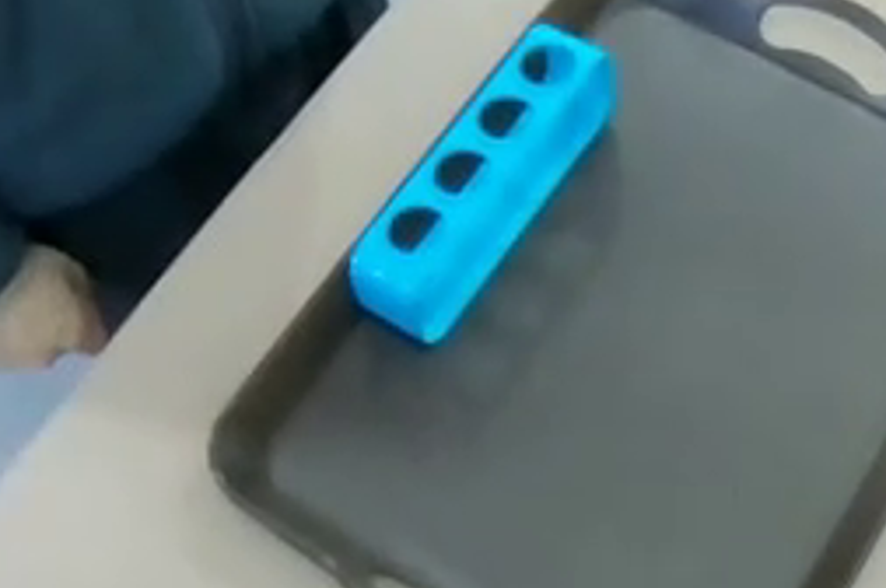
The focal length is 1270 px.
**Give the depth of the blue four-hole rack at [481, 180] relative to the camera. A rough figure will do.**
60 centimetres

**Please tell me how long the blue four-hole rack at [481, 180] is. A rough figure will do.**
18 centimetres

